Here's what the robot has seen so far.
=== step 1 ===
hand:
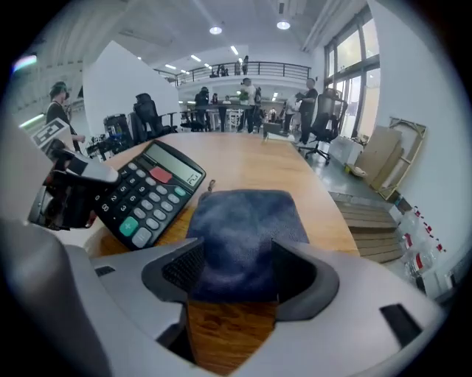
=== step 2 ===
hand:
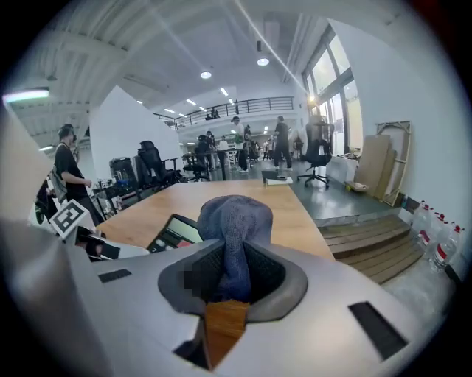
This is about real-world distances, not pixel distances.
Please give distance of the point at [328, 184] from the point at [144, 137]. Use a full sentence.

The actual distance between the point at [328, 184] and the point at [144, 137] is close to 530.0cm.

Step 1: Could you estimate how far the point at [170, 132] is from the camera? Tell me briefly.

The point at [170, 132] is at a depth of 190.4cm.

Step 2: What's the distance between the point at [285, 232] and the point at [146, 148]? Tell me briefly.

The point at [285, 232] and the point at [146, 148] are 229.4cm apart.

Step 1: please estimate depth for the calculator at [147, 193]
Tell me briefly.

The camera is separated from the calculator at [147, 193] by 12.6cm.

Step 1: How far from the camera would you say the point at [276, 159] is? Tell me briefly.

The point at [276, 159] sits 34.4cm from the camera.

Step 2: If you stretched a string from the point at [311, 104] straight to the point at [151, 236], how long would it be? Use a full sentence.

The segment joining the point at [311, 104] and the point at [151, 236] has a length of 600.9cm.

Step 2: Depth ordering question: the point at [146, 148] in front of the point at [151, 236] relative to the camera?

no

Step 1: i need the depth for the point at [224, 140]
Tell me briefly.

The point at [224, 140] appears at a camera distance of 57.1cm.

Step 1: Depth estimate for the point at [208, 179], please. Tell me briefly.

The camera is separated from the point at [208, 179] by 24.0cm.

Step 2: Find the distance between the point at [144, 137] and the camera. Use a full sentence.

The range from the camera to the point at [144, 137] is 301.0cm.

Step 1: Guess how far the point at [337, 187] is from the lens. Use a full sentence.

The distance between the lens and the point at [337, 187] is 104.3cm.

